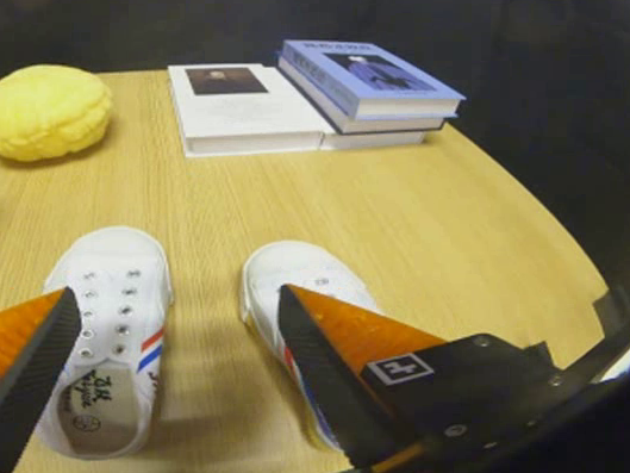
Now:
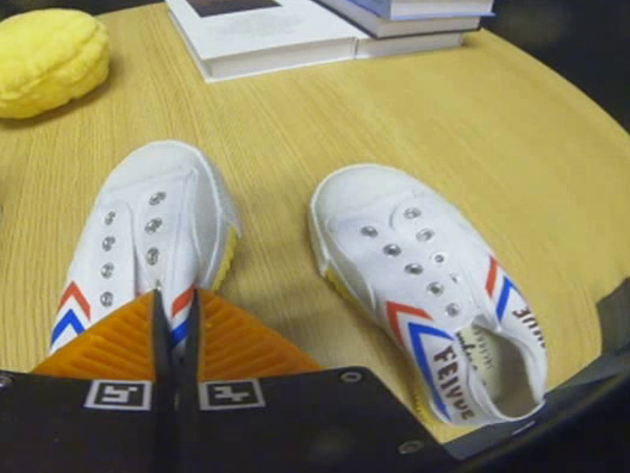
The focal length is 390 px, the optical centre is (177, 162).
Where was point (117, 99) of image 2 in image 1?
[107, 159]
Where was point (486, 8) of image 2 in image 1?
[450, 110]
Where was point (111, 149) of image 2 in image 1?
[93, 200]
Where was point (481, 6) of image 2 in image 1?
[445, 108]
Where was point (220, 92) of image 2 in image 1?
[195, 166]
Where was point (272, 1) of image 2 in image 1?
[261, 86]
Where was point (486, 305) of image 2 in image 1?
hidden
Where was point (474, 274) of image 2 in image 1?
hidden
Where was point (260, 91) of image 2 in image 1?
[229, 169]
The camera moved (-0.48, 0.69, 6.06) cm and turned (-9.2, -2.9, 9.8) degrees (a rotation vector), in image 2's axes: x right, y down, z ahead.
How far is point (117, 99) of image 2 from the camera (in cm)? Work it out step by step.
In image 1: (107, 159)
Lens distortion: too large to triangulate
Depth ~ 38.3 cm
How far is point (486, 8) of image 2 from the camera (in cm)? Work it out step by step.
In image 1: (450, 110)
Lens distortion: too large to triangulate
Depth ~ 31.0 cm
